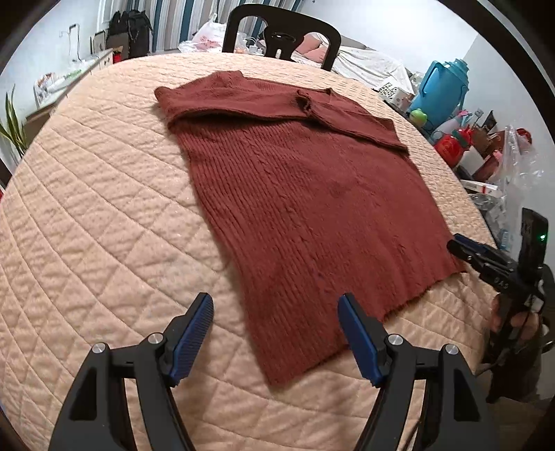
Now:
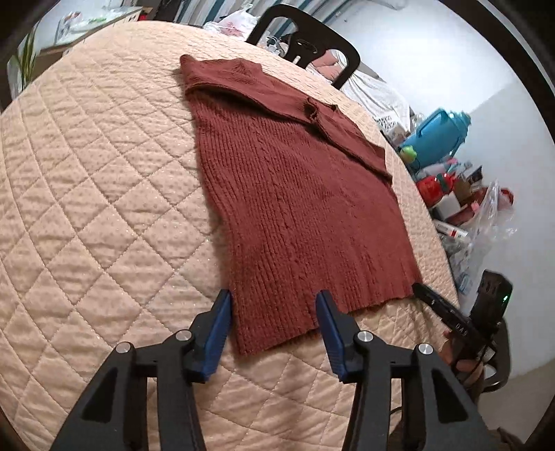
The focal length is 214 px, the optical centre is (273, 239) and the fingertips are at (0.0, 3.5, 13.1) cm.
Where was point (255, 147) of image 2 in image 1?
[252, 162]
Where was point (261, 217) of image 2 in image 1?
[273, 237]
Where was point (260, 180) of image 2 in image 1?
[265, 198]
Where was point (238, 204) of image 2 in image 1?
[244, 232]
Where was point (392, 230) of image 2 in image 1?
[420, 207]
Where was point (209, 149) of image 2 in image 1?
[204, 180]
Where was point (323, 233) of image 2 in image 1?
[345, 235]
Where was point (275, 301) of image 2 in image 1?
[302, 324]
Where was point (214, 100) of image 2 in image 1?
[198, 125]
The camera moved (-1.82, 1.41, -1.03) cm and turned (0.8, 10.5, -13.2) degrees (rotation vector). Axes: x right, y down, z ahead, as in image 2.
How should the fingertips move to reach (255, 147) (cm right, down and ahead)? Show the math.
Same point in image 1: (252, 162)
Lens distortion: small
Corrected for the turn = (252, 162) rotated by (-0.8, -10.5, 13.2) degrees = (230, 156)
Parallax in x = 230 - 255 = -25 px
Pixels from centre = 230 - 273 = -43 px
Depth = (focal length * move right - pixels from centre * move ahead) / parallax = (214 * (-1.82) - (-43) * (-1.03)) / (-25) = (-389.48 - 44.29) / (-25) = -433.77 / (-25) = 17.4 cm
Right of the camera ≈ -1.6 cm
Down from the camera ≈ -7.9 cm
From the fingertips = (right, down, depth) - fingertips = (-1.6, -7.9, 17.4) - (0.0, 3.5, 13.1) = (-1.6, -11.4, 4.3) cm
Between the fingers? no
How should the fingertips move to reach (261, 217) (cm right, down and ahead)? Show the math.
Same point in image 1: (273, 237)
Lens distortion: small
Corrected for the turn = (273, 237) rotated by (-0.8, -10.5, 13.2) degrees = (234, 235)
Parallax in x = 234 - 261 = -27 px
Pixels from centre = 234 - 273 = -39 px
Depth = (focal length * move right - pixels from centre * move ahead) / parallax = (214 * (-1.82) - (-39) * (-1.03)) / (-27) = (-389.48 - 40.17) / (-27) = -429.65 / (-27) = 15.9 cm
Right of the camera = (x - centre x) * depth / focal length = (261 - 273) * 15.9 / 214 = -0.9 cm
Down from the camera = (y - centre y) * depth / focal length = (217 - 239) * 15.9 / 214 = -1.6 cm
From the fingertips = (right, down, depth) - fingertips = (-0.9, -1.6, 15.9) - (0.0, 3.5, 13.1) = (-0.9, -5.1, 2.8) cm
Between the fingers? no
